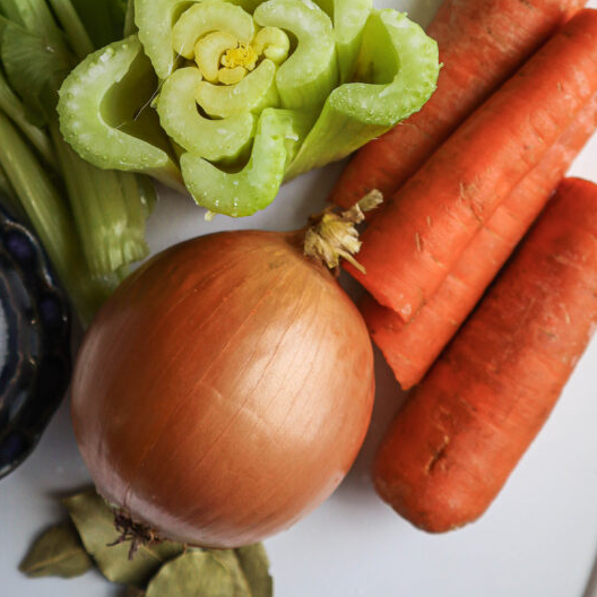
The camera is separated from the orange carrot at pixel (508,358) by 12.2in.
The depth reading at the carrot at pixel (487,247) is 12.4in.
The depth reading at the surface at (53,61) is 11.7in.
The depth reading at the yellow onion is 10.6in.
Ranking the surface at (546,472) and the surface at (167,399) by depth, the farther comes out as the surface at (546,472).
